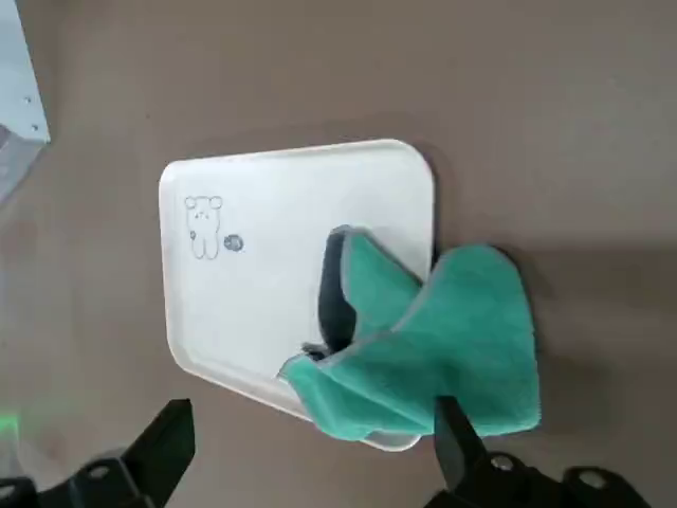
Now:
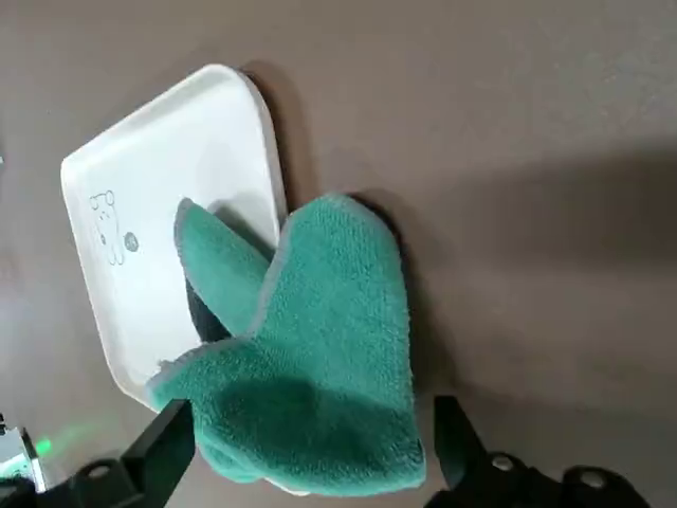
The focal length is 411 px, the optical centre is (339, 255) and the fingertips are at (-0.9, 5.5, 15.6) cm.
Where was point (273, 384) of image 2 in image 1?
[422, 362]
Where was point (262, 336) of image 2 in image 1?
[412, 330]
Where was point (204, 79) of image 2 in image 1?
[376, 145]
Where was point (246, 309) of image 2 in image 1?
[396, 311]
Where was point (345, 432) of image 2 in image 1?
[484, 395]
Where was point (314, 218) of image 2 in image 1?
[473, 258]
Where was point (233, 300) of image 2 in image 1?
[384, 304]
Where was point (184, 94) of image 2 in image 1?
[347, 149]
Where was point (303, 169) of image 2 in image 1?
[450, 221]
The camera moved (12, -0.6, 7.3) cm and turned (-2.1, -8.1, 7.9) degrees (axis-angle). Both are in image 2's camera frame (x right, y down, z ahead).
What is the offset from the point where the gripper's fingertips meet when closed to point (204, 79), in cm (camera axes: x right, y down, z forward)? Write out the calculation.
Same point in image 1: (376, 145)
Lens distortion: small
Corrected for the turn = (376, 145) rotated by (2.1, 8.1, -7.9) degrees = (419, 118)
Shift in x = 419 - 204 = 215 px
Pixels from centre = 419 - 339 = 80 px
Depth = (focal length * move right - pixels from centre * move ahead) / shift = (411 * 12 - 80 * 7.3) / 215 = (4932 - 584) / 215 = 4348 / 215 = 20.2 cm
Right of the camera = (x - centre x) * depth / focal length = (204 - 339) * 20.2 / 411 = -6.6 cm
Down from the camera = (y - centre y) * depth / focal length = (79 - 255) * 20.2 / 411 = -8.7 cm
Offset = (right, down, depth) - fingertips = (-6.6, -8.7, 20.2) - (-0.9, 5.5, 15.6) = (-5.7, -14.2, 4.6) cm
Between the fingers? no
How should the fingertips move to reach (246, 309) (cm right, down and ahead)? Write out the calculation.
Same point in image 1: (396, 311)
Lens distortion: small
Corrected for the turn = (396, 311) rotated by (2.1, 8.1, -7.9) degrees = (463, 285)
Shift in x = 463 - 246 = 217 px
Pixels from centre = 463 - 339 = 124 px
Depth = (focal length * move right - pixels from centre * move ahead) / shift = (411 * 12 - 124 * 7.3) / 217 = (4932 - 905.2) / 217 = 4026.8 / 217 = 18.6 cm
Right of the camera = (x - centre x) * depth / focal length = (246 - 339) * 18.6 / 411 = -4.2 cm
Down from the camera = (y - centre y) * depth / focal length = (309 - 255) * 18.6 / 411 = 2.4 cm
Offset = (right, down, depth) - fingertips = (-4.2, 2.4, 18.6) - (-0.9, 5.5, 15.6) = (-3.3, -3.1, 3.0) cm
Between the fingers? no
